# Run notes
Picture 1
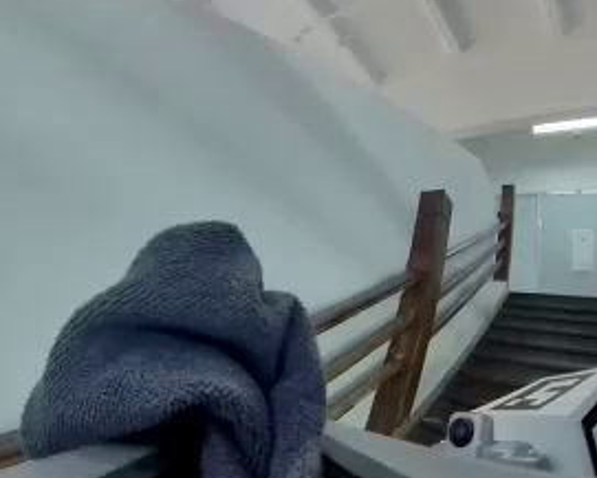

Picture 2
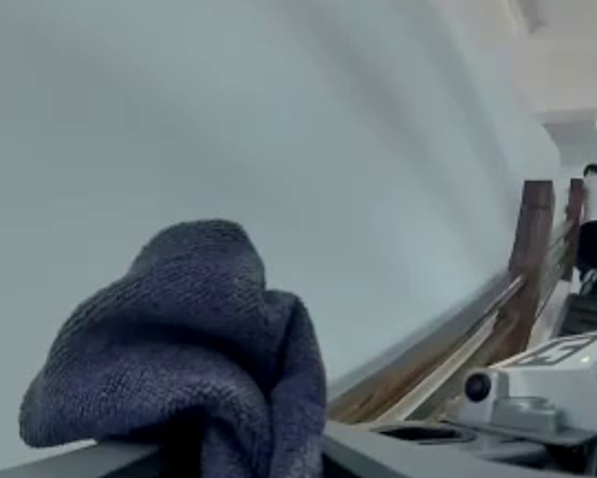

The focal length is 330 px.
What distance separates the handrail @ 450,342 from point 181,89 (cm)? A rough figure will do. 78
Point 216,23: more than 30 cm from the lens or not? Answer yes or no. yes
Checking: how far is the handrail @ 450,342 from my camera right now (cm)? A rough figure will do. 77
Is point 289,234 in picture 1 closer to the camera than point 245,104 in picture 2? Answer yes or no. no
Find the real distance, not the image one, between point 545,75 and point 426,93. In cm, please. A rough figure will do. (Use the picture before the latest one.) 214
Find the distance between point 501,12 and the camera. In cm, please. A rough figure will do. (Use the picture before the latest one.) 448
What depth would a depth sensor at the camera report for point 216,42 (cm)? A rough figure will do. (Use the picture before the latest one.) 91
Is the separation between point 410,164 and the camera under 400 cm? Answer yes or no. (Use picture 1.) yes
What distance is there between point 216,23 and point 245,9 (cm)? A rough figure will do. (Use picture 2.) 6
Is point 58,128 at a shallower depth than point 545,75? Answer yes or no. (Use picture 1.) yes
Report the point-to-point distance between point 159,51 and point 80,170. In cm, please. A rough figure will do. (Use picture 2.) 18
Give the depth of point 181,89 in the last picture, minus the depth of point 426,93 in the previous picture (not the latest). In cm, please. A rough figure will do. -545
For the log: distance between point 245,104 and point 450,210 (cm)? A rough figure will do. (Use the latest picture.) 73
